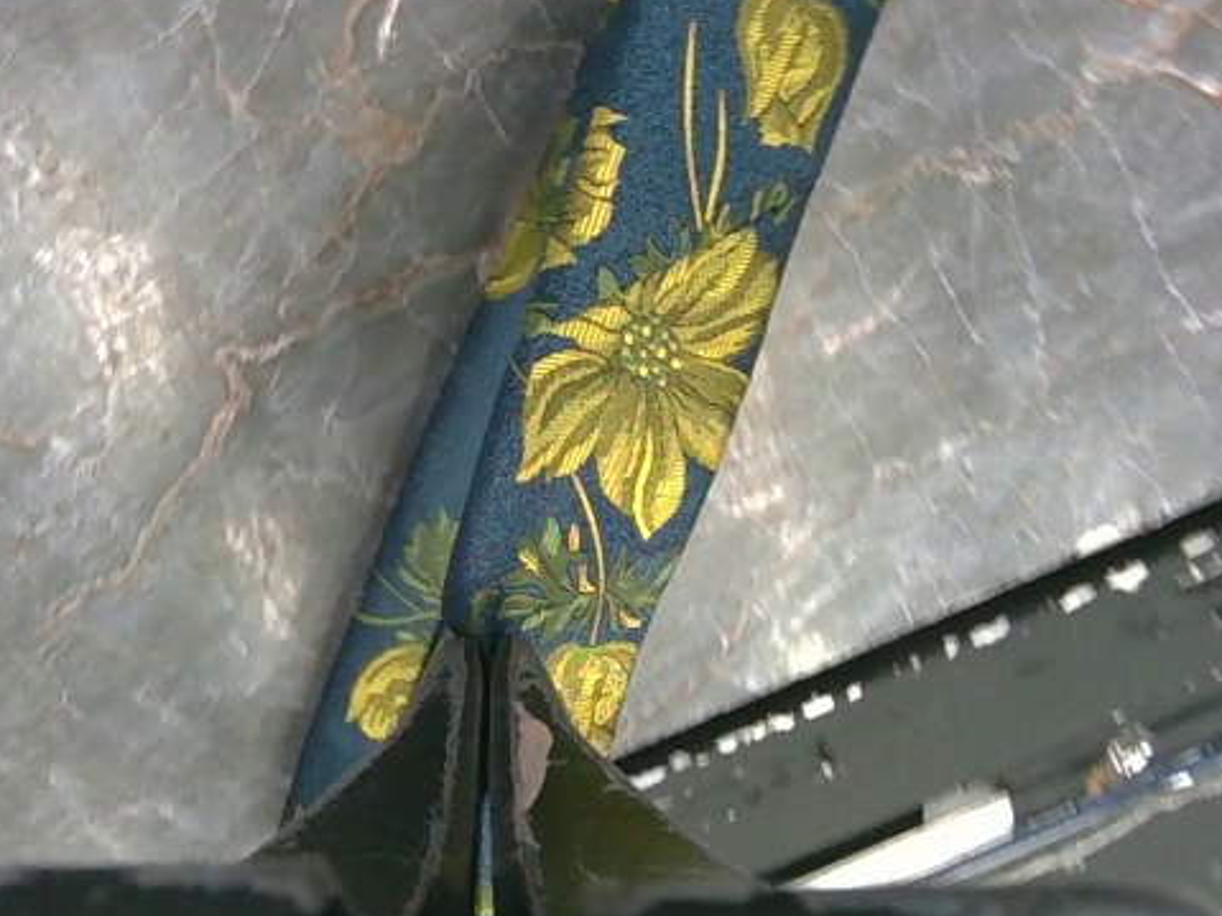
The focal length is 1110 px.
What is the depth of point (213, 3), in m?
0.17
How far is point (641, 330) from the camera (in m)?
0.17
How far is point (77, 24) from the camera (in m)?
0.17
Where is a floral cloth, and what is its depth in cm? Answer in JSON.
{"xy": [570, 452], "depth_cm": 16.5}
